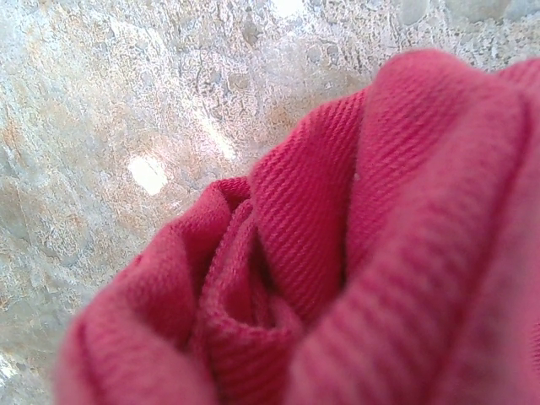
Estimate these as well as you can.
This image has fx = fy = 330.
Give me the direct distance from the long pants at pixel [278, 253] to the spot at [351, 25]. (Unit: meters) Return JSON. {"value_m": 0.064}
What depth does the camera see the long pants at pixel [278, 253] at (meters)? Return JSON. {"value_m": 0.070}
How far does the spot at [105, 98] lie from the point of view of this shot (meters)? Return JSON. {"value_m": 0.106}
